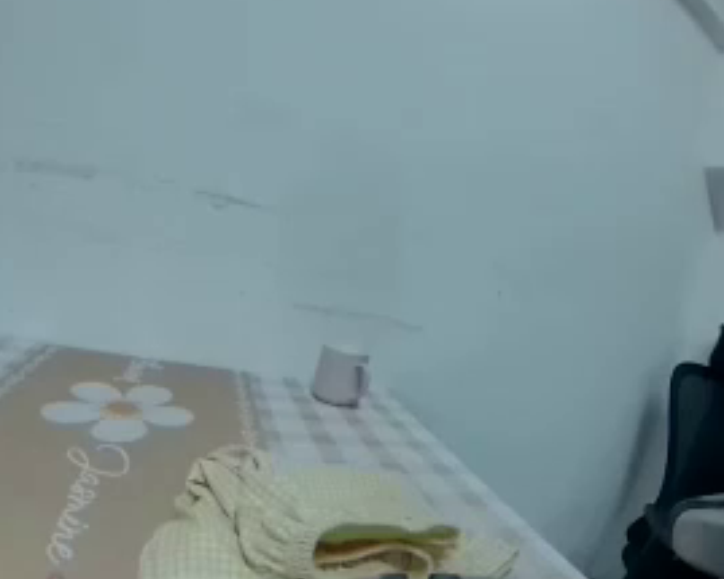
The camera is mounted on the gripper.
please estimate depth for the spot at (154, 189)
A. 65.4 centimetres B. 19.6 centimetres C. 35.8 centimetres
A.
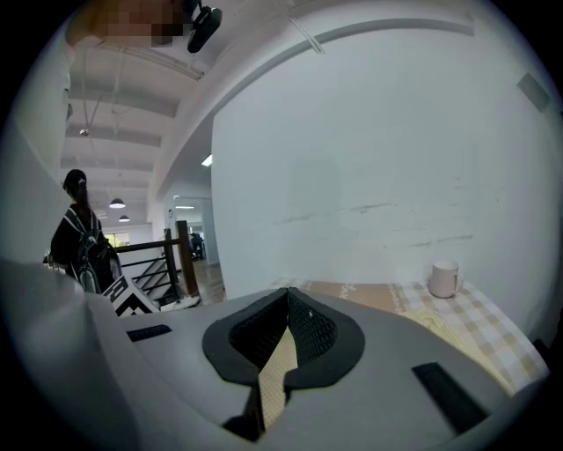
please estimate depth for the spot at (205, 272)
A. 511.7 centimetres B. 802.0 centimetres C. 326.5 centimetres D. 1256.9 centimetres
C.
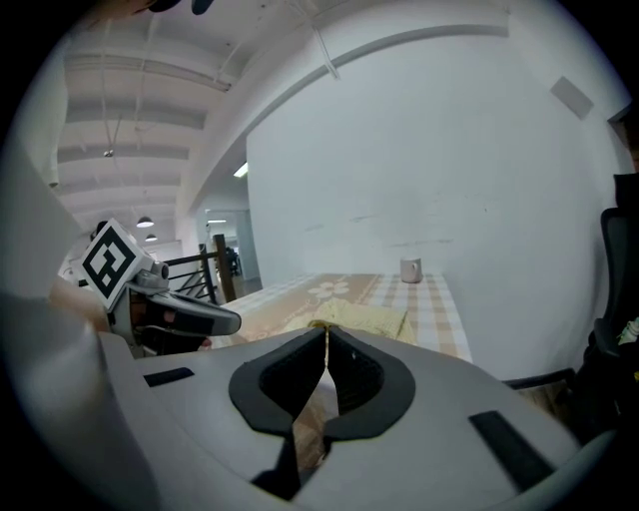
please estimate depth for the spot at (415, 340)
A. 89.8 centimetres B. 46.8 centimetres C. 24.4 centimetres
C.
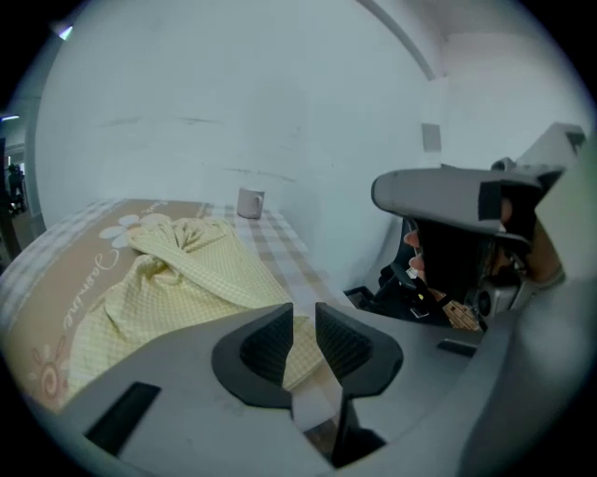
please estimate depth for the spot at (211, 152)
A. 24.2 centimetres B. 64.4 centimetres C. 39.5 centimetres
C.
